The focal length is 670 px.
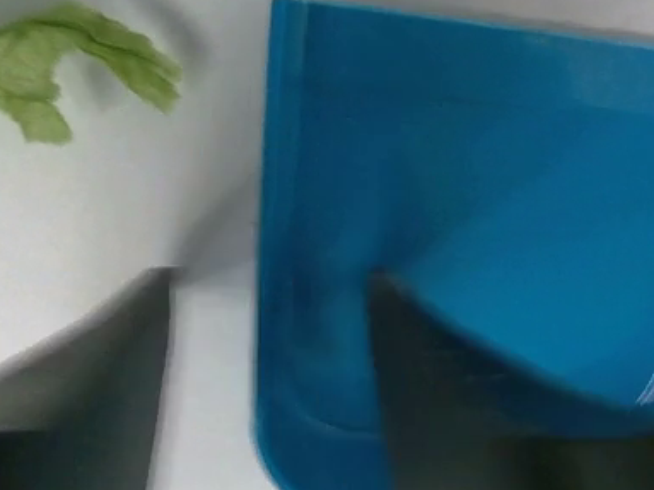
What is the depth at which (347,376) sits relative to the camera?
158mm

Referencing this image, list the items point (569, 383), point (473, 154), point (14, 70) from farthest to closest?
point (473, 154)
point (14, 70)
point (569, 383)

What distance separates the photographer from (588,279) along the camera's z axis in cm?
15.5

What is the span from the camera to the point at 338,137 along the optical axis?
13.3cm

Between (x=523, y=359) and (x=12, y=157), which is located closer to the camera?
(x=523, y=359)

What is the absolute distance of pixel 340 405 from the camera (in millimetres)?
161

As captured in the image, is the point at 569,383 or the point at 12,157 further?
the point at 12,157

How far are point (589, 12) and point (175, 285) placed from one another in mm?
104

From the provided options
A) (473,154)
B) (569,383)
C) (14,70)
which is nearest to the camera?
(569,383)

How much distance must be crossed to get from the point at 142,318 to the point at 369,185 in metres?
0.057

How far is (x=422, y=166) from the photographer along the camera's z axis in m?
0.139

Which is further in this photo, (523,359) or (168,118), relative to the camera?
(168,118)

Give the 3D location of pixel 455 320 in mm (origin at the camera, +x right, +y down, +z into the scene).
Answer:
(20, 12, 109)

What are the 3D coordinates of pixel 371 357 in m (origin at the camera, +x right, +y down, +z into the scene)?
(0.009, 0.025, 0.152)

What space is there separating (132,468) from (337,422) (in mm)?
50

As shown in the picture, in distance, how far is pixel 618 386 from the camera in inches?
6.73

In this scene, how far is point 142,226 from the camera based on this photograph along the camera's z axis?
141 mm

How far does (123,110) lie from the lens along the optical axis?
13.0 centimetres

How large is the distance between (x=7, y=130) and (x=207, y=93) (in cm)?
4.2

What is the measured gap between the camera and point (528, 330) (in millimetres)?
158

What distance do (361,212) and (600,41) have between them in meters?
0.059

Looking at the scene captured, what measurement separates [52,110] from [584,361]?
0.135 meters

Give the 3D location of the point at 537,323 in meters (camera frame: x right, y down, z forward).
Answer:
(0.048, 0.018, 0.158)
